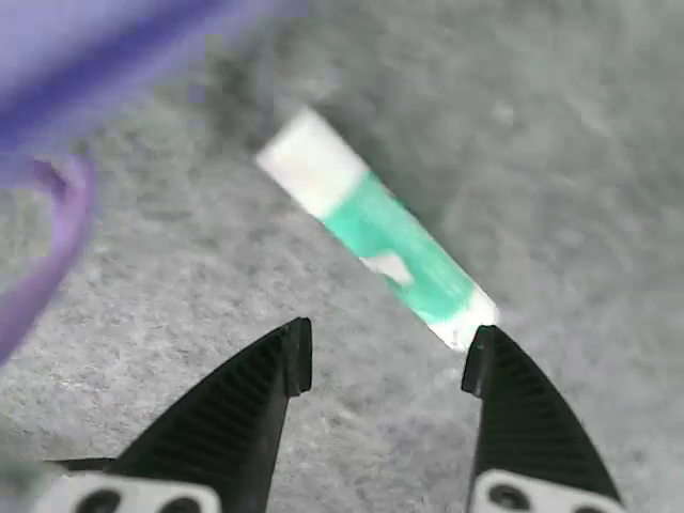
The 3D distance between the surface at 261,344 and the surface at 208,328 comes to 7.3 cm.
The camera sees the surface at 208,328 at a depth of 18.8 cm.
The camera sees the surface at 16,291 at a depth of 18.1 cm.
